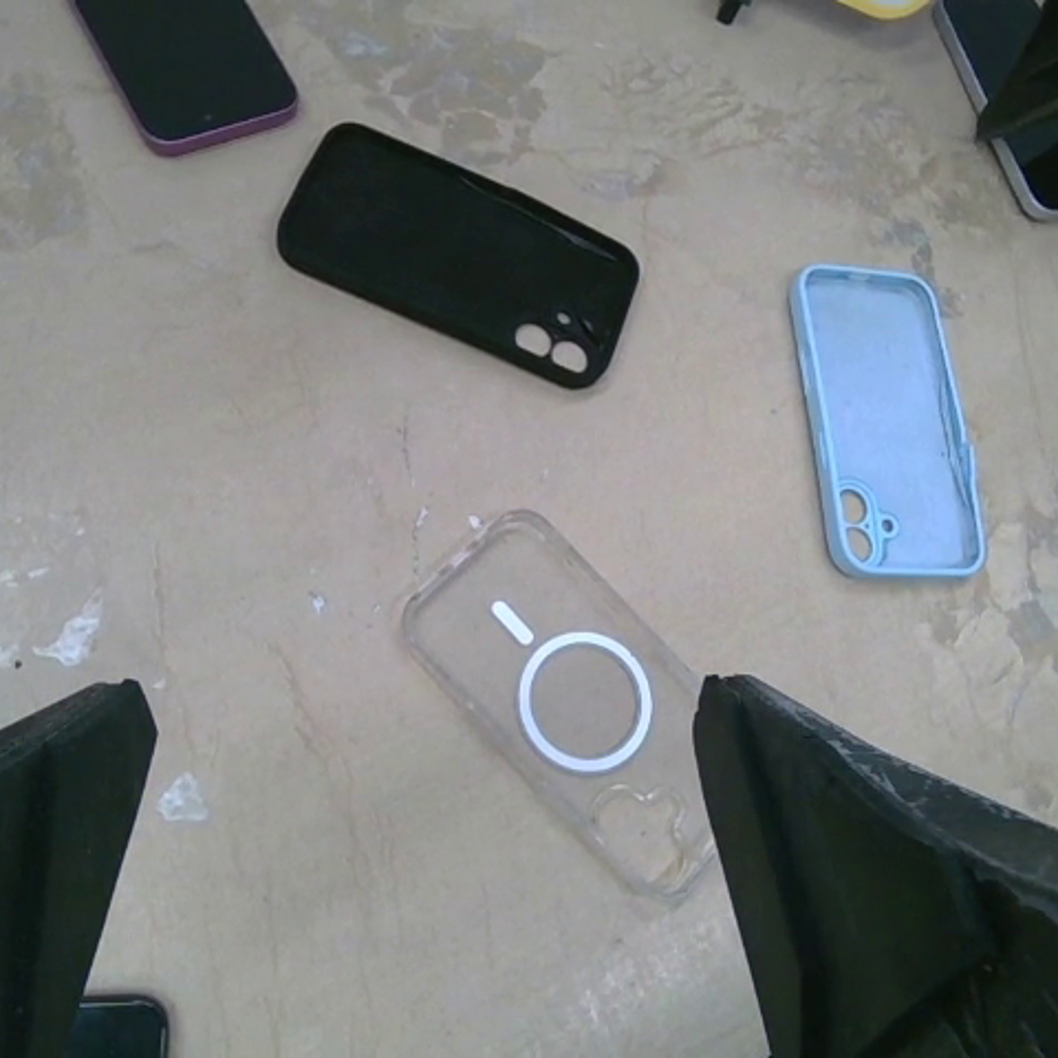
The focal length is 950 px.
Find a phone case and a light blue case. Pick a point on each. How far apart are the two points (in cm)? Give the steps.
Phone case: at (404, 230), depth ≈ 40.8 cm
Light blue case: at (898, 486), depth ≈ 43.1 cm
Gap across the image ≈ 24.9 cm
Depth gap = 43.1 − 40.8 = 2.3 cm
Straight-line distance = √(gap across the image² + depth gap²) = √(24.9² + 2.3²) = 25.0 cm
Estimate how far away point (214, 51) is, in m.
0.411
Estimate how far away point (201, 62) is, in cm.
40.8
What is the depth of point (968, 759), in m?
0.403
